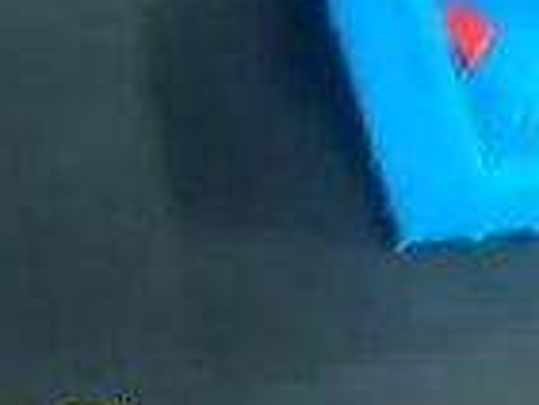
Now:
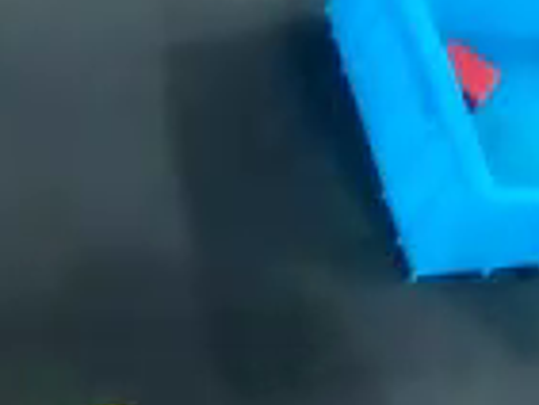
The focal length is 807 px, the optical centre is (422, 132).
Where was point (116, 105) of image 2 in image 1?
[97, 70]
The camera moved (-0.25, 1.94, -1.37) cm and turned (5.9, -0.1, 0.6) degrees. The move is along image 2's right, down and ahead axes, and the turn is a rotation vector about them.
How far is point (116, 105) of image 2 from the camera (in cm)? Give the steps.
In image 1: (97, 70)
Lens distortion: too large to triangulate
Estimated depth: about 32.5 cm
